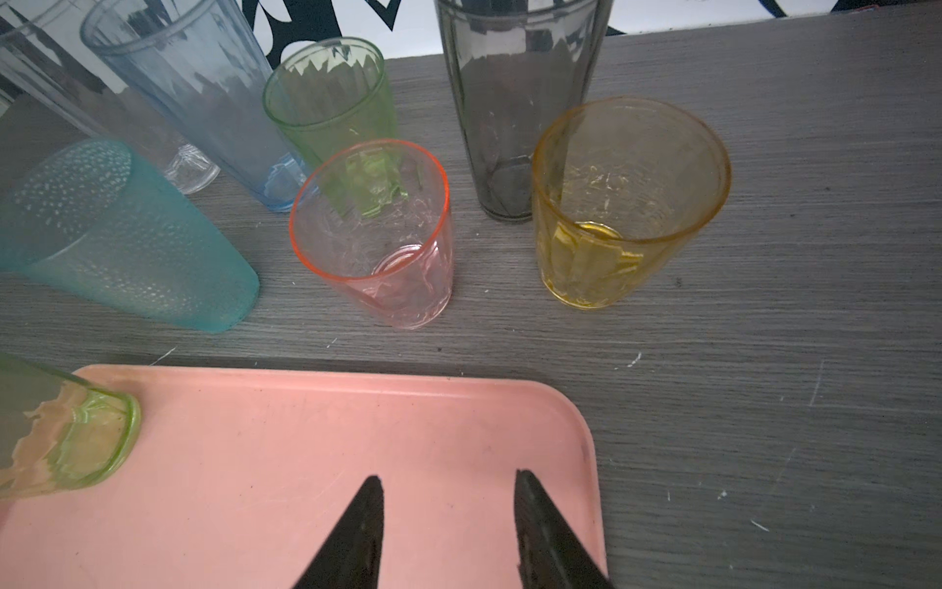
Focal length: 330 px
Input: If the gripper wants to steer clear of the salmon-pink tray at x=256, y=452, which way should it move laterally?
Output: Right.
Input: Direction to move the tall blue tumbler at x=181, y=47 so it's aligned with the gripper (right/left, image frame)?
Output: Right.
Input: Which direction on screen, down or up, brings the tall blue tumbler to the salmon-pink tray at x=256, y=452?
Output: Down.
